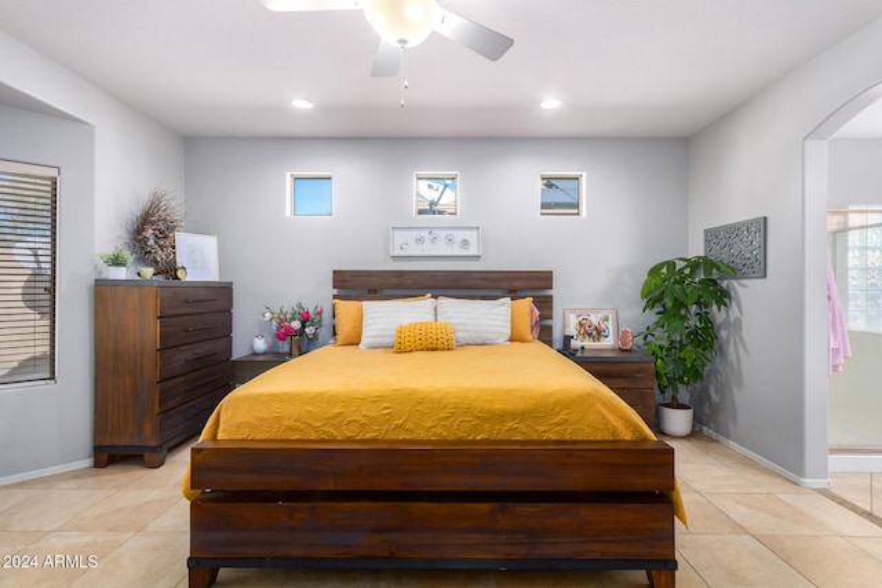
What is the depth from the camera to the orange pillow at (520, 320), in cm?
346.1
